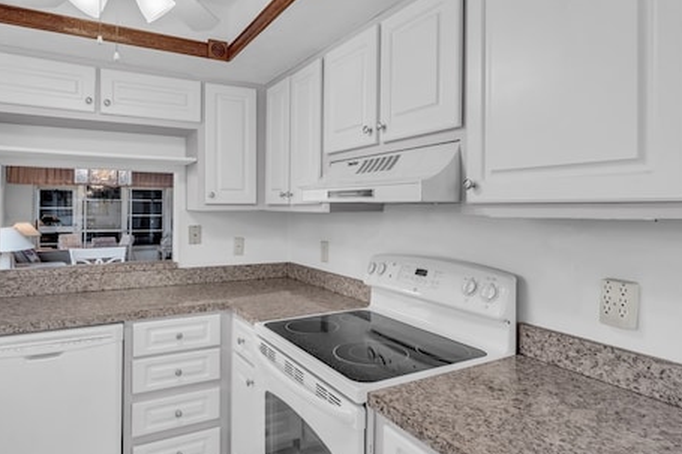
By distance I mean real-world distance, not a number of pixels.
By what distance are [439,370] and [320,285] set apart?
136 cm

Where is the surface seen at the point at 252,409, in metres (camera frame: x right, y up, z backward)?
(-0.39, -0.79, -1.91)

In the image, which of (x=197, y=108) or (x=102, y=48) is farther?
(x=197, y=108)

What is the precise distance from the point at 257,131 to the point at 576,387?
2011 millimetres

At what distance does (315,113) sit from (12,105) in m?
1.43

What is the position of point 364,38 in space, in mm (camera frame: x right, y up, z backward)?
(90, 744, -1705)

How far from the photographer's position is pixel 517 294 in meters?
1.56

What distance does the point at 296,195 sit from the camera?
7.36 feet

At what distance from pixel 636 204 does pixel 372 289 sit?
4.08 ft

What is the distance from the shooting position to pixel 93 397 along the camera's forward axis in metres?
1.89

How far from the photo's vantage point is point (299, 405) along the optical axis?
150 cm

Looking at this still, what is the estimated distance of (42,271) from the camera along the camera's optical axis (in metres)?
2.25

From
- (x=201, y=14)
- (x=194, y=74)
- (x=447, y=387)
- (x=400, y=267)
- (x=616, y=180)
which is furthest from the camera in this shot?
(x=194, y=74)

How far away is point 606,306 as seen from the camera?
131 cm

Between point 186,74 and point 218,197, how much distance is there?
713 millimetres

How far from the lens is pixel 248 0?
6.83 feet

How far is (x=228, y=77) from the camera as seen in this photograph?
8.06 ft

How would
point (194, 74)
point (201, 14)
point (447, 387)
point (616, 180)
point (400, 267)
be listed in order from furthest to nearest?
point (194, 74) > point (400, 267) > point (201, 14) > point (447, 387) > point (616, 180)

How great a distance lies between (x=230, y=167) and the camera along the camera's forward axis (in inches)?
98.1

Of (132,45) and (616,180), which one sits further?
(132,45)

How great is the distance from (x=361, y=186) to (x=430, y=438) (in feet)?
2.74

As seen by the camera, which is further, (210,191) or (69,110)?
(210,191)

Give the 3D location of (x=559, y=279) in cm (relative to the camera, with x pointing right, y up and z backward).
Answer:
(68, -16, -143)
